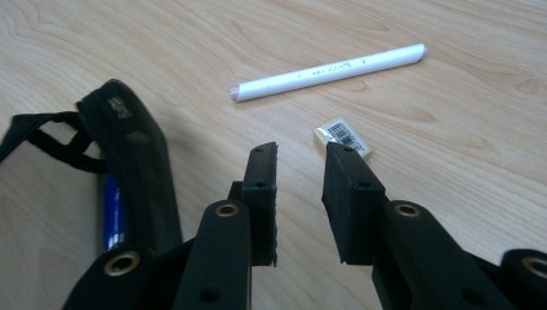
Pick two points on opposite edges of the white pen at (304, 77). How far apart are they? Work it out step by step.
Physical size ≈ 14.4 cm
Edges: (230, 94), (426, 51)
Size in the image = √((426 - 230)² + (94 - 51)²) = 201 px
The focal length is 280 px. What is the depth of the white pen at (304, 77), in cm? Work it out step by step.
Depth = focal length · physical size / size in the image = 280 · 14.4 / 201 = 20.1 cm
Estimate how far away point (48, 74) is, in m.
0.256
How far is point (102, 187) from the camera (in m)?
0.192
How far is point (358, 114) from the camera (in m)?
0.195
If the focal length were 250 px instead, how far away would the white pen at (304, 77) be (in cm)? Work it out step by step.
Depth = focal length · physical size / size in the image = 250 · 14.4 / 201 = 17.9 cm
